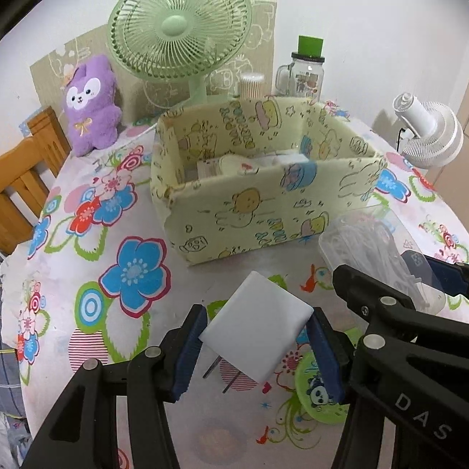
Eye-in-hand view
<question>the white charger block at (253,331) how wide
Roughly is fine. Tell me briefly.</question>
<answer>4 centimeters or so.</answer>
<question>depth of the white charger block at (253,331)
Roughly is fine. Tell me briefly.</question>
<answer>I'd estimate 10 centimeters.</answer>
